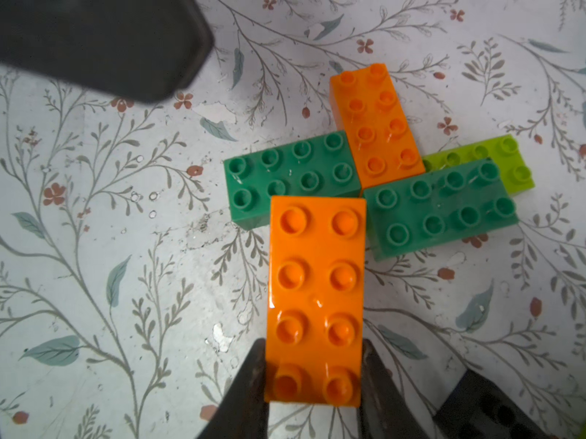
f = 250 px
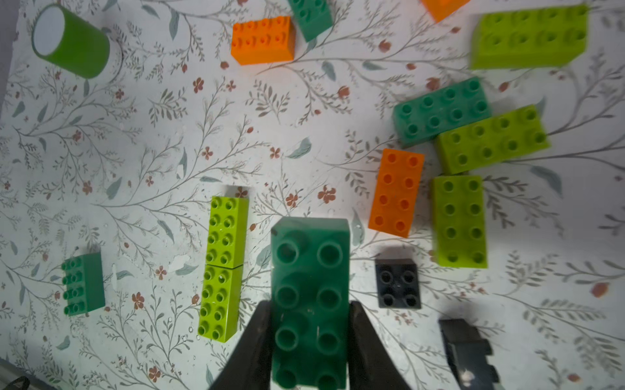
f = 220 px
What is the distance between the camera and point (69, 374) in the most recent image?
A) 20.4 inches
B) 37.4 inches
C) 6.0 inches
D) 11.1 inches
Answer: D) 11.1 inches
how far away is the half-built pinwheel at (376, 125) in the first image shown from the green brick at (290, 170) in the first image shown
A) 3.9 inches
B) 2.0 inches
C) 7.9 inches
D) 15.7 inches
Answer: B) 2.0 inches
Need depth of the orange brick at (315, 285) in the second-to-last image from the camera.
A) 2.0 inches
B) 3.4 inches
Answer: B) 3.4 inches
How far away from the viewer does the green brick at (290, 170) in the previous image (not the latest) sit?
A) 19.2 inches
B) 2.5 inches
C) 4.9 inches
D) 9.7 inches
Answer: C) 4.9 inches
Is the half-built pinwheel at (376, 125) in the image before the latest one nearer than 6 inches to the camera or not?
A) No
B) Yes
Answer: B) Yes
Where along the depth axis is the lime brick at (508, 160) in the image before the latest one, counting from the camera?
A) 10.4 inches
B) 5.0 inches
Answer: B) 5.0 inches
